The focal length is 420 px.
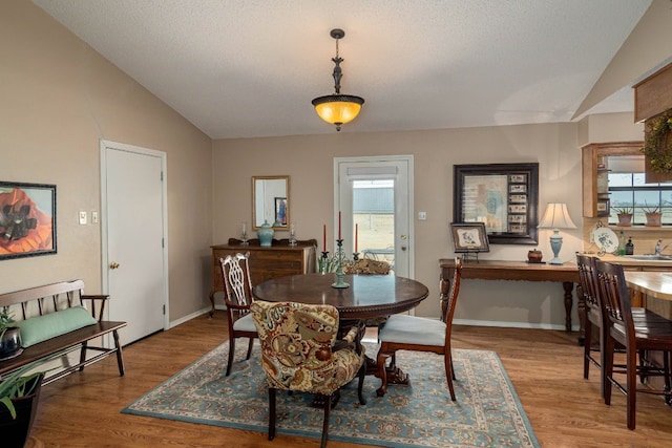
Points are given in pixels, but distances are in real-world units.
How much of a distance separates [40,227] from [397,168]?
3.59 metres

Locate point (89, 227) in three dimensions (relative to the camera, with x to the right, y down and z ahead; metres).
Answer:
(-2.19, 0.03, 3.74)

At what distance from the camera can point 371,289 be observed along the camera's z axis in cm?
314

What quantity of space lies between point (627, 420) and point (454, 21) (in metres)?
2.93

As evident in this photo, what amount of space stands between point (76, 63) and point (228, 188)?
7.75ft

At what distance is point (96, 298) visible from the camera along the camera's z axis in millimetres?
3439

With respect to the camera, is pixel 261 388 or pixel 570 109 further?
pixel 570 109

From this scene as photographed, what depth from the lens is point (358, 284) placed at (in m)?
3.30

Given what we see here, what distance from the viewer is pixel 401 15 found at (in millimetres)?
3145

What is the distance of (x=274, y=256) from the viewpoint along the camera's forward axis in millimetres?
5012

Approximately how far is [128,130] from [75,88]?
0.65 m

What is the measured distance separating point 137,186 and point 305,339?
9.66ft

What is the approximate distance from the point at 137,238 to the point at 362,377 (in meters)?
2.76

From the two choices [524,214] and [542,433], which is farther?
[524,214]

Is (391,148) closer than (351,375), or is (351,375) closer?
(351,375)

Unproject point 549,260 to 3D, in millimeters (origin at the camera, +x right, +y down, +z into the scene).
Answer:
(2337, 402, 4609)

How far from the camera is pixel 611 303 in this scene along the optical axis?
106 inches

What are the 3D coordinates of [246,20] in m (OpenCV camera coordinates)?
(-0.70, -1.59, 3.29)

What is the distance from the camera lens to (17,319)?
3086mm

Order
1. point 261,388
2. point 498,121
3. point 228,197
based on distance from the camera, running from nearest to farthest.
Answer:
point 261,388, point 498,121, point 228,197

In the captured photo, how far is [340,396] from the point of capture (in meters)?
2.95

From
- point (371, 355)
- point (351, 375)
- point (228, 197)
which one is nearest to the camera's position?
point (351, 375)

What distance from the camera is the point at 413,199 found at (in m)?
5.01
